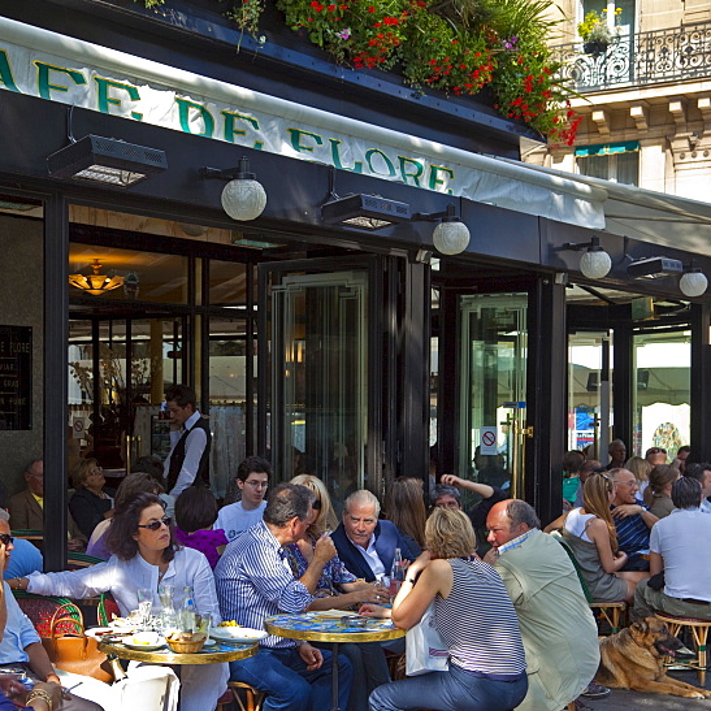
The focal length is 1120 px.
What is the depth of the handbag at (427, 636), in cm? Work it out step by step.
Edges: (432, 603), (443, 671)
Physical size ≈ 32.0 cm
Size in the image = √((443 − 432)² + (671 − 603)²) = 69 px
Depth = focal length × physical size / size in the image = 1120 × 32.0 / 69 = 519.4 cm
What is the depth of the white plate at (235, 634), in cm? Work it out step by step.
Edges: (209, 634), (268, 635)
Physical size ≈ 26.5 cm
Size in the image = √((268 − 209)² + (635 − 634)²) = 59 px
Depth = focal length × physical size / size in the image = 1120 × 26.5 / 59 = 503.1 cm
